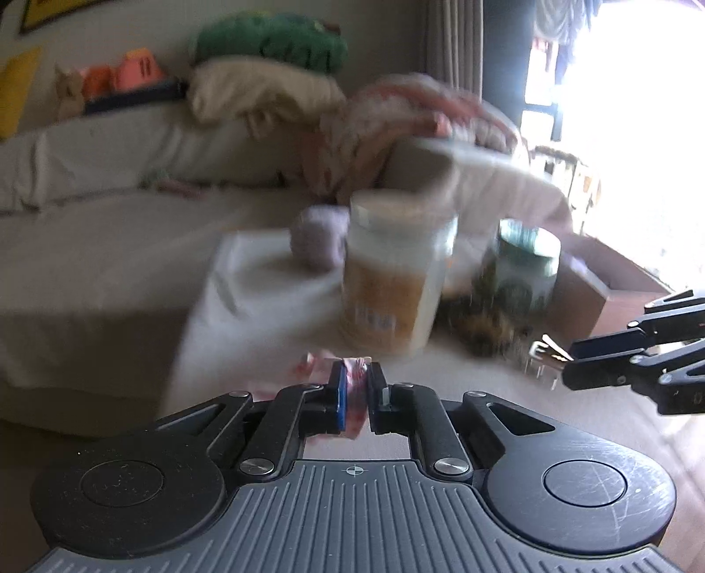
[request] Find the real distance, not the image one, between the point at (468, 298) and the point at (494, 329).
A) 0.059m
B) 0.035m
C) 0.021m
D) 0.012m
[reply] B
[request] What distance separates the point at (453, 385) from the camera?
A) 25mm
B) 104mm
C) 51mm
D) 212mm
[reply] D
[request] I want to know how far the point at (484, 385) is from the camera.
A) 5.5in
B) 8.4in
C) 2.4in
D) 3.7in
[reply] B
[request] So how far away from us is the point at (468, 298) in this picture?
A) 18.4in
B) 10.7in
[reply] B
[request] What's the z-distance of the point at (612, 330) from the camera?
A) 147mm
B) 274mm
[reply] B
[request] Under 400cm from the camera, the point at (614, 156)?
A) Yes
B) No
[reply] A
